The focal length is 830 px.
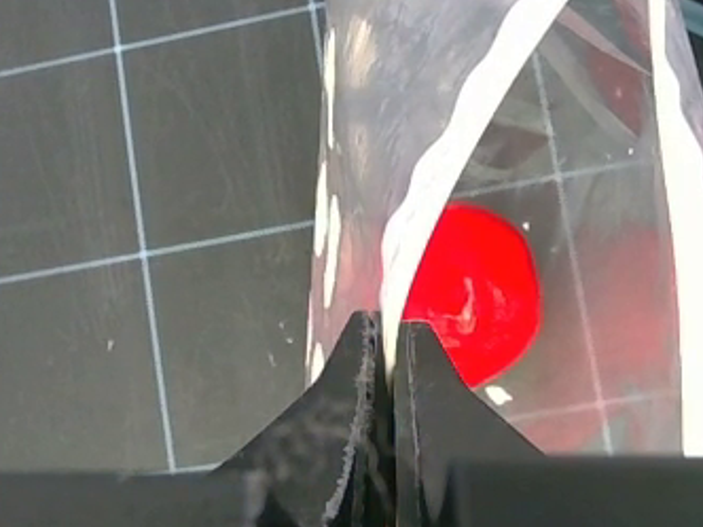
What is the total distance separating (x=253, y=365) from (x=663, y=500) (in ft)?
1.256

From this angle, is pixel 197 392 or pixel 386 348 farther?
pixel 197 392

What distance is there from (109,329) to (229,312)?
0.205ft

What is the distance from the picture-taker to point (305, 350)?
1.326 feet

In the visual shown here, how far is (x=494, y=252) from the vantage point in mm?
319

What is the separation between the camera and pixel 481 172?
0.372 m

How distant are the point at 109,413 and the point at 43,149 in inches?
5.48

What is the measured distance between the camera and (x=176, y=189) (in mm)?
422

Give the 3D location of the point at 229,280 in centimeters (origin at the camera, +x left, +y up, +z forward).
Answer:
(5.9, -0.8, 41.4)

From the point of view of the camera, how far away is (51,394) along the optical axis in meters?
0.427

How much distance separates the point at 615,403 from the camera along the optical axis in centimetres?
37.4

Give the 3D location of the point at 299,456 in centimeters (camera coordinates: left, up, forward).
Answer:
(0.5, -2.0, 8.7)

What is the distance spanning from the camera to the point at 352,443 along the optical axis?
0.090 metres

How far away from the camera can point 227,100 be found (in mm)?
420

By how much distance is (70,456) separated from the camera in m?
0.423

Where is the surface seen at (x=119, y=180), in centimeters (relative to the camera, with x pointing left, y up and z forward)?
(11.6, 4.2, 42.8)

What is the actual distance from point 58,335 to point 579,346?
0.256m

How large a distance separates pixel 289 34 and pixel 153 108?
0.257ft

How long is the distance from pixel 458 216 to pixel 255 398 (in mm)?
146

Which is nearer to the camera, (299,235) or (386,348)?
(386,348)
